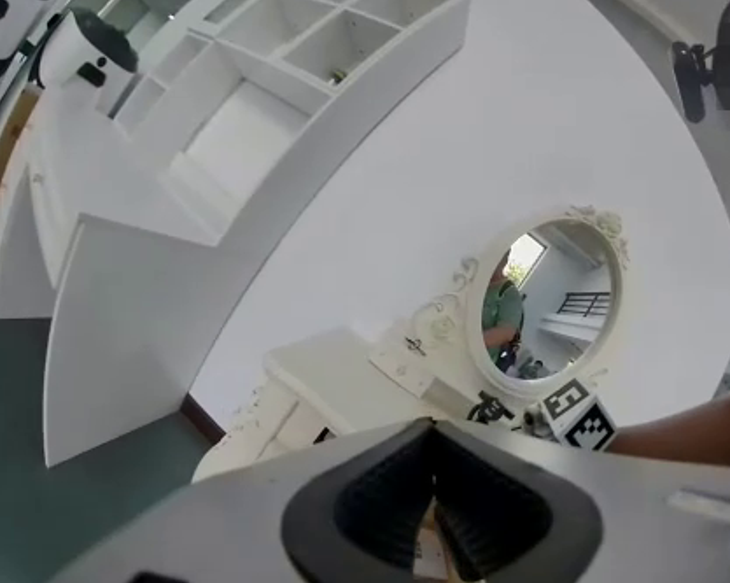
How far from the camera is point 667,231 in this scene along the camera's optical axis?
0.575m

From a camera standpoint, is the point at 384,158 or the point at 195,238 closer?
the point at 195,238

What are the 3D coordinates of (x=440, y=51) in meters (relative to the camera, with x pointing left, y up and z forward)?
(-0.228, 0.882, 0.740)

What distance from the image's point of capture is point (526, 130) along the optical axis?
725 mm

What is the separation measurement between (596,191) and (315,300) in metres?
1.030

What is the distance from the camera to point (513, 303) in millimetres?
745

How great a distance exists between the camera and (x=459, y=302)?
2.453ft

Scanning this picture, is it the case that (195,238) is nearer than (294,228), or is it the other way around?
(195,238)

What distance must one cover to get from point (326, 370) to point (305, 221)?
56.6 cm

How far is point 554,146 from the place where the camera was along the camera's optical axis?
0.697 meters

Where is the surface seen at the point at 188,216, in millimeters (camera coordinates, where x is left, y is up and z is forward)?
(491, 201, 678)

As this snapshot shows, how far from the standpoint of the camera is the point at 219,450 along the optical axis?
1.473 ft

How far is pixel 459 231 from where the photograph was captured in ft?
2.533

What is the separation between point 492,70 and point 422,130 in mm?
412

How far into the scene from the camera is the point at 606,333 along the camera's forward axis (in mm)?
641

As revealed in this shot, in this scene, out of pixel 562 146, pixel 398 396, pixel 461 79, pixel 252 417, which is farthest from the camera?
pixel 461 79

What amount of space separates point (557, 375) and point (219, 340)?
3.896ft
